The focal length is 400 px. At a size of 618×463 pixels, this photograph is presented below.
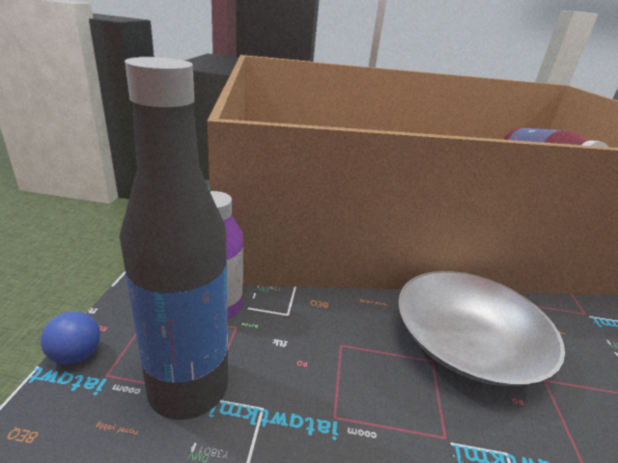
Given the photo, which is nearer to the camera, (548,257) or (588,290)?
(548,257)

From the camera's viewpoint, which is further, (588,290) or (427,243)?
(588,290)

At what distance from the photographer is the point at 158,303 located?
22.5 centimetres

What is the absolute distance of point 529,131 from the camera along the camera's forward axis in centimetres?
56.2

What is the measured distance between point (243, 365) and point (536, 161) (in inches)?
12.54

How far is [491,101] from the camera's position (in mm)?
732

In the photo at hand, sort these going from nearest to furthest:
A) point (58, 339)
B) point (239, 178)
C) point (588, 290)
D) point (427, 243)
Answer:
point (58, 339) < point (239, 178) < point (427, 243) < point (588, 290)

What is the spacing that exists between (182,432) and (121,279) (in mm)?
191

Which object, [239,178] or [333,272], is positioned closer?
[239,178]

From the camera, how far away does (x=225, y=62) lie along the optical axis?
2.10 metres

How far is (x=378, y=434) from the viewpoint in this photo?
28.5cm

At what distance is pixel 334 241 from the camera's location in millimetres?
394

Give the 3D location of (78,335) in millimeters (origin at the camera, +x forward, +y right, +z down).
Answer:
(295, -171, 77)

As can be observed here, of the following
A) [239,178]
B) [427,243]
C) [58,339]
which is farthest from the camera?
[427,243]

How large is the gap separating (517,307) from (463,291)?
50 mm

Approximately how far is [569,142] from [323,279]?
0.35 m

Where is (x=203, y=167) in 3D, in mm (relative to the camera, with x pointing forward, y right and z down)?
(2057, -548, -333)

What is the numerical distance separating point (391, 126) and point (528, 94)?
25.7 centimetres

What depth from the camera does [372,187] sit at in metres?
0.37

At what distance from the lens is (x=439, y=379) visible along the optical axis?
33.3 centimetres

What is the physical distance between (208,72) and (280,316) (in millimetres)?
1707

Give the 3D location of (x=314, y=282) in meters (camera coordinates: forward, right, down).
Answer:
(0.418, 0.006, 0.053)

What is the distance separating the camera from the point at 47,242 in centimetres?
148.3
